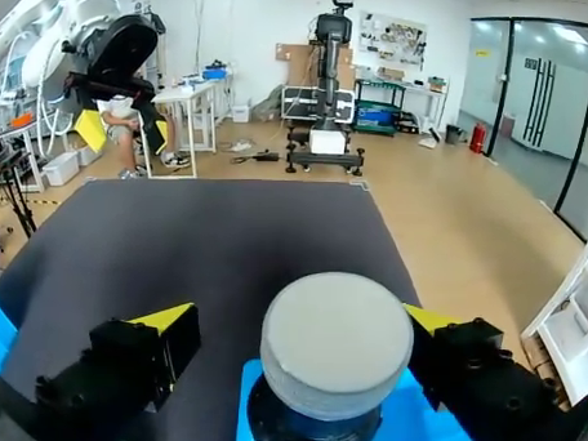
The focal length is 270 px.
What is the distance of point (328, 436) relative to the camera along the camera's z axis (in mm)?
74

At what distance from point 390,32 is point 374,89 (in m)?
0.995

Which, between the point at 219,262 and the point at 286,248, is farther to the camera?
the point at 286,248

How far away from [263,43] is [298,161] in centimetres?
234.4

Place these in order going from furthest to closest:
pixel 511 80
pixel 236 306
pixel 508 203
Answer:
pixel 511 80 > pixel 508 203 > pixel 236 306

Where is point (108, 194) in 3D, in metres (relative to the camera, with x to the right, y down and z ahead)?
(-0.406, -0.055, 0.497)

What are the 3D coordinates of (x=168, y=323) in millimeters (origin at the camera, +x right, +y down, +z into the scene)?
(-43, 35, 81)

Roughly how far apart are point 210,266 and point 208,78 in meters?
2.915

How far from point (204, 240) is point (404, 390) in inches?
13.17

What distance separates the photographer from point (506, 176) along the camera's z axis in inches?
104.91

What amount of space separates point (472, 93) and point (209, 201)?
4.661 m

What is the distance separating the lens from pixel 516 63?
228.4 cm

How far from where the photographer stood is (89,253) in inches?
13.71

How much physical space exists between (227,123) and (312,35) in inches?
70.89

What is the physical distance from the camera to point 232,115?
12.164 ft

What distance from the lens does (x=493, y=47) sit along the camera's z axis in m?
2.625

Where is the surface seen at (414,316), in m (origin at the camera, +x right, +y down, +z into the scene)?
(0.044, 0.036, 0.090)

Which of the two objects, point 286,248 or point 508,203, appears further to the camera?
point 508,203

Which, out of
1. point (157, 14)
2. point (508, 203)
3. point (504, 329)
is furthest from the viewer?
point (157, 14)

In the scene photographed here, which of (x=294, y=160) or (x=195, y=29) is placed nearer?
(x=294, y=160)

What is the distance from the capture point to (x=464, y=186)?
7.635ft

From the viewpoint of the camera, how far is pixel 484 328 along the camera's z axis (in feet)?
0.220

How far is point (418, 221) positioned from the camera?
181.9 cm
